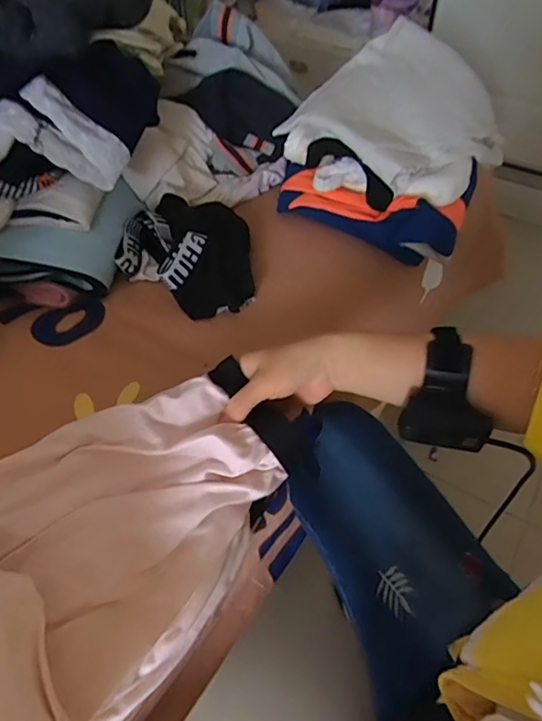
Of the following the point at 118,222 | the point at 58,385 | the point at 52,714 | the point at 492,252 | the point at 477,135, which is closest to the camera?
the point at 52,714

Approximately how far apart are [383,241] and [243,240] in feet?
0.620

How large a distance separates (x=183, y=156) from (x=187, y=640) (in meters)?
0.582

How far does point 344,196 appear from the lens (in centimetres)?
64.7

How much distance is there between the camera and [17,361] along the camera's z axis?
531 mm

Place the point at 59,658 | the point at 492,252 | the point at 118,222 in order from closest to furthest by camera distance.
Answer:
the point at 59,658, the point at 118,222, the point at 492,252

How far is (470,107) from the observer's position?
0.702 m

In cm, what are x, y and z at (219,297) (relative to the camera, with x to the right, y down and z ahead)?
(-5.6, -6.8, 56.7)

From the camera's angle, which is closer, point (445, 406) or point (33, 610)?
point (33, 610)

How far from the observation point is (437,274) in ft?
2.402

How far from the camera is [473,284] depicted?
1000 millimetres

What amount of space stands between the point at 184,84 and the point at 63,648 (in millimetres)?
707

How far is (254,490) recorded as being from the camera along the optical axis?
44.1 centimetres

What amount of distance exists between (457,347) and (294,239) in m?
0.279

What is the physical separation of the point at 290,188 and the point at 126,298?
0.260 meters

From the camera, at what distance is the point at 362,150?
1.992 feet

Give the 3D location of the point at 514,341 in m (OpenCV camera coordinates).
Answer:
(0.208, -0.016, 0.446)

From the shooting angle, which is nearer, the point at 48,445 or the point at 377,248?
the point at 48,445

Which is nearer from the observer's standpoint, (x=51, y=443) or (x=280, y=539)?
(x=51, y=443)

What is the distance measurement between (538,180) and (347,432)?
129.4cm

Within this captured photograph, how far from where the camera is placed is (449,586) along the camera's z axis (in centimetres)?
49.2

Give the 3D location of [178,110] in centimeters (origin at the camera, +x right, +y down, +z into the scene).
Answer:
(-12.7, -34.6, 72.3)

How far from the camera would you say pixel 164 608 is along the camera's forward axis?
1.406 feet
